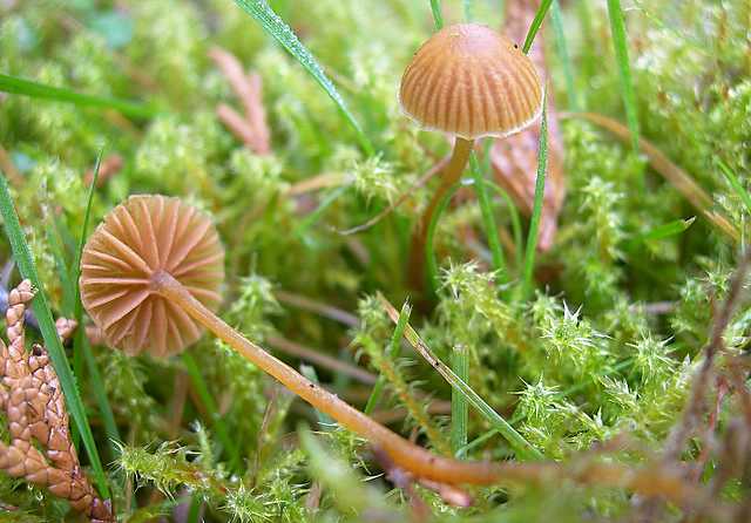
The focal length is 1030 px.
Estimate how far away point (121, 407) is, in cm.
8.0
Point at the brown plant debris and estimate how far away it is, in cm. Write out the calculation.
Location: (248, 100)
Opposite edges: (218, 47), (261, 154)
Size in the image = sqrt((261 - 218)**2 + (154 - 47)**2) = 115 px
Real size ~ 1.2 cm
Depth = focal length * real size / size in the image = 1030 * 1.2 / 115 = 10.7 cm
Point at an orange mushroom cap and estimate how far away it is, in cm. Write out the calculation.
Location: (135, 266)
Opposite edges: (126, 352), (174, 198)
Size in the image = sqrt((174 - 126)**2 + (352 - 198)**2) = 161 px
Real size ~ 1.2 cm
Depth = focal length * real size / size in the image = 1030 * 1.2 / 161 = 7.7 cm
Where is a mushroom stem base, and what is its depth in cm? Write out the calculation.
Location: (410, 450)
Opposite edges: (151, 282), (682, 502)
Size in the image = sqrt((682 - 151)**2 + (502 - 282)**2) = 575 px
Real size ~ 3.5 cm
Depth = focal length * real size / size in the image = 1030 * 3.5 / 575 = 6.3 cm
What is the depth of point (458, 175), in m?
0.081
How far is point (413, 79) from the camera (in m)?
0.072
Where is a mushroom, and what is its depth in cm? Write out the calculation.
Location: (183, 294)
Opposite edges: (89, 243), (681, 496)
Size in the image = sqrt((681 - 89)**2 + (496 - 243)**2) = 644 px
Real size ~ 4.7 cm
Depth = focal length * real size / size in the image = 1030 * 4.7 / 644 = 7.5 cm
